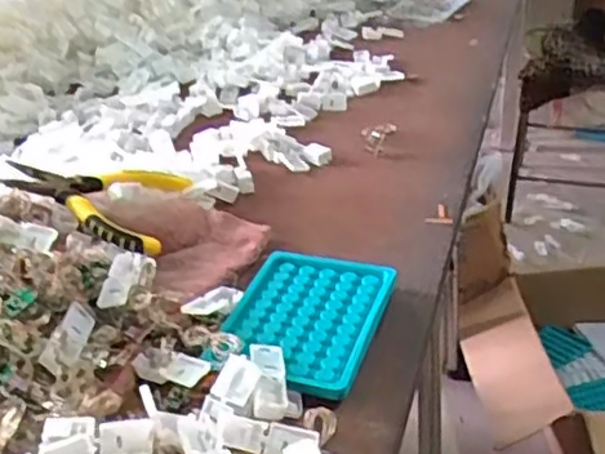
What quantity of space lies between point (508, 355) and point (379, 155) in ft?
2.414

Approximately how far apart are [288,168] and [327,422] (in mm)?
347

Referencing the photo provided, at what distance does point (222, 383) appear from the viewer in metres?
0.451

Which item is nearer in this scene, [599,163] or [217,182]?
[217,182]

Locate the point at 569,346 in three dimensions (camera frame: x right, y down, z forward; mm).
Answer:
(508, 227, 1483)

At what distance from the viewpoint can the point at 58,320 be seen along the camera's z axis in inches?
19.64

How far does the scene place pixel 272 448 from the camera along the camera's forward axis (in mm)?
422

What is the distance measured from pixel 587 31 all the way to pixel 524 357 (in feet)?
2.881

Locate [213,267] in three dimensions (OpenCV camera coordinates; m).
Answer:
(-0.067, 0.031, 0.581)

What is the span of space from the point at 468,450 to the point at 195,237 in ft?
3.014

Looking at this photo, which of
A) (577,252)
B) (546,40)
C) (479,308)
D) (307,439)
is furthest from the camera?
(577,252)

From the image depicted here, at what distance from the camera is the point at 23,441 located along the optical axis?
428 mm

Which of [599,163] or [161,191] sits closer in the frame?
[161,191]

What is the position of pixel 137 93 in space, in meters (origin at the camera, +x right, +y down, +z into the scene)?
(-0.191, -0.154, 0.891)

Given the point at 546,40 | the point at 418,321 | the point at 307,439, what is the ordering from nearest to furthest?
the point at 307,439, the point at 418,321, the point at 546,40

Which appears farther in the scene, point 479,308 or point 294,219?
point 479,308

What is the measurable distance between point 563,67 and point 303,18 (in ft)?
2.543

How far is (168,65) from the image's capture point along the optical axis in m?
0.987

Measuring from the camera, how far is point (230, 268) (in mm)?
581

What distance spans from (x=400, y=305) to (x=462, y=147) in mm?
251

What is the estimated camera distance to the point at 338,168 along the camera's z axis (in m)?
0.735

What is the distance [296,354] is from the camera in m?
0.490

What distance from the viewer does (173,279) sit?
0.570 meters
